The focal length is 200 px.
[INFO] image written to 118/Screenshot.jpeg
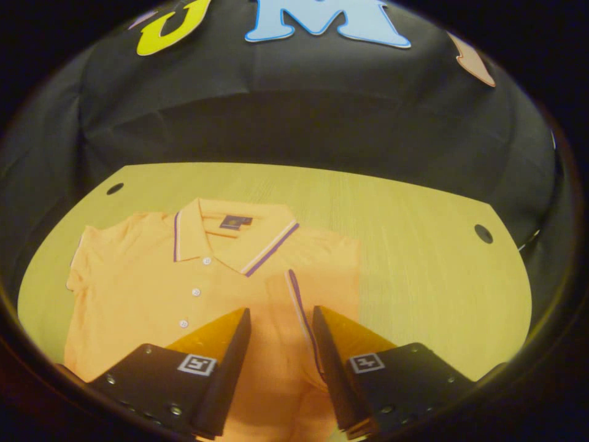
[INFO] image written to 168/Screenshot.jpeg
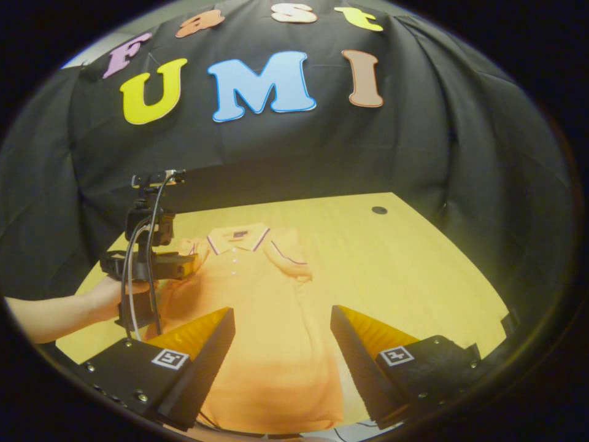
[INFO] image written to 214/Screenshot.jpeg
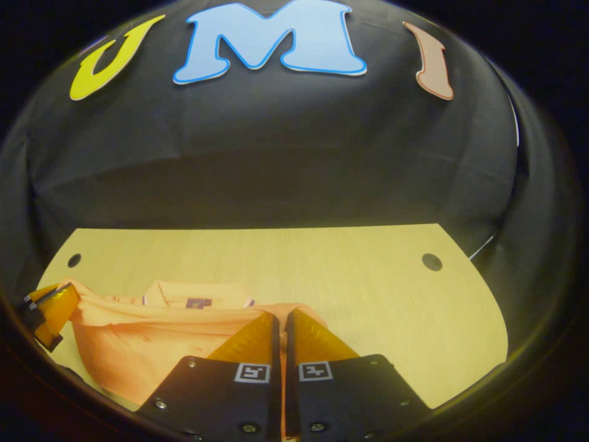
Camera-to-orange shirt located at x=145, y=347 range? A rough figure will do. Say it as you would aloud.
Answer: one hundred forty-two millimetres
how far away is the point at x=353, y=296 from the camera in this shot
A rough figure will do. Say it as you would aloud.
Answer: two hundred eighty-three millimetres
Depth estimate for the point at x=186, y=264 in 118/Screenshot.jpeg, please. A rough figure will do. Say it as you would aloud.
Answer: two hundred millimetres
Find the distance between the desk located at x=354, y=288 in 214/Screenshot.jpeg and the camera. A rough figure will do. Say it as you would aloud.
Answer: two hundred ninety-seven millimetres
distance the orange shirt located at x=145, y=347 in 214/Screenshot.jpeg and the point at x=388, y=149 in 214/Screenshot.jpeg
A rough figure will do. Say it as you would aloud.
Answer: five hundred sixty millimetres
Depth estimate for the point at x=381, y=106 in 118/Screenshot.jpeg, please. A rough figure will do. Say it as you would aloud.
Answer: two hundred ninety millimetres
